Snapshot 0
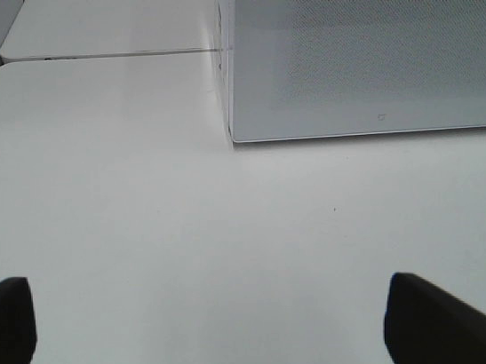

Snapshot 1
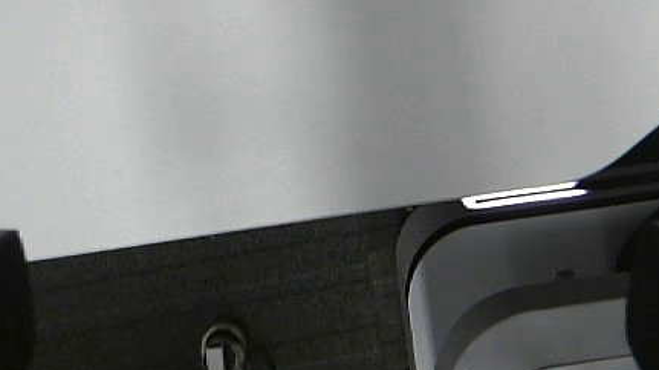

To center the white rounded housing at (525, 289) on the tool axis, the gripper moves 11.3 centimeters right and 19.4 centimeters down.
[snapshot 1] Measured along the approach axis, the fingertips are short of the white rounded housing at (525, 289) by 26.7 centimeters.
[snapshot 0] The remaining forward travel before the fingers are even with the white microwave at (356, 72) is 36.8 centimeters.
